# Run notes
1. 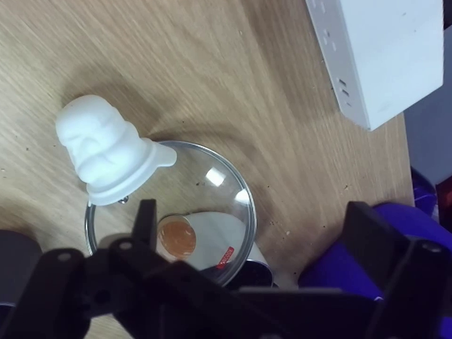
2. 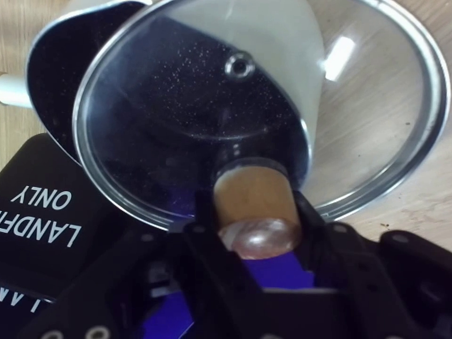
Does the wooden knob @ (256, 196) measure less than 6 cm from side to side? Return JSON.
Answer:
{"estimate": true}
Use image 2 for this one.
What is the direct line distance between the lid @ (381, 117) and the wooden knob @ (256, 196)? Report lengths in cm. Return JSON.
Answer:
{"estimate_cm": 13.9}
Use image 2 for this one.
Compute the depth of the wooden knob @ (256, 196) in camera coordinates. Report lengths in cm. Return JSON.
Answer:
{"estimate_cm": 14.6}
